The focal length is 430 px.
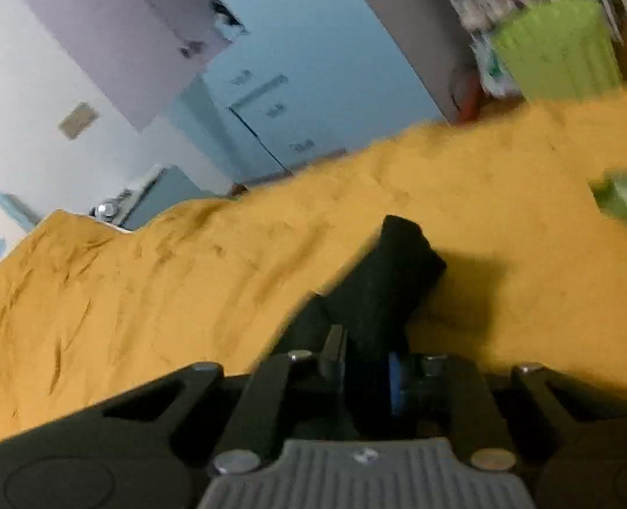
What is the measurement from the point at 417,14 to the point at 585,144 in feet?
3.669

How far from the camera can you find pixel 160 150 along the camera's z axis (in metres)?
1.776

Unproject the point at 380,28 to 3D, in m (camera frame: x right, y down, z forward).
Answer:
(0.161, -0.585, 1.010)

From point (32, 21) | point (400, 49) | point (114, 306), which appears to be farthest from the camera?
point (32, 21)

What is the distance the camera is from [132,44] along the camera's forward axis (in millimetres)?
1304

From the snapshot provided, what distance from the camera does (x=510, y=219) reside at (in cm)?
18.8

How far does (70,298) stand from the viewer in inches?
32.52

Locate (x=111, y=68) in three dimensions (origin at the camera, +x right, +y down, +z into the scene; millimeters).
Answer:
(-703, -607, 1266)

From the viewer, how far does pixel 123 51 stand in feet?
4.224

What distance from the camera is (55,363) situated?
589mm

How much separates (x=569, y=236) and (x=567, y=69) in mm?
1028

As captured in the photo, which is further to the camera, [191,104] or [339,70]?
[191,104]

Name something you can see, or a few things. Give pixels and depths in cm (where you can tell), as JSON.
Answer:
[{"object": "green bin", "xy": [559, 45], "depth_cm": 86.0}, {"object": "black sleeve cuff", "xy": [396, 271]}, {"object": "bedspread", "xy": [140, 306], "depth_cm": 43.5}]

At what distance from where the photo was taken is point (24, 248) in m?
1.203

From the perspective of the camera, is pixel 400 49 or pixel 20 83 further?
pixel 20 83

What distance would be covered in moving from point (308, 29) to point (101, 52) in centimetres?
72.4

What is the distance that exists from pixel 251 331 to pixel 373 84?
3.588 ft

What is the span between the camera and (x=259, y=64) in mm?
1312
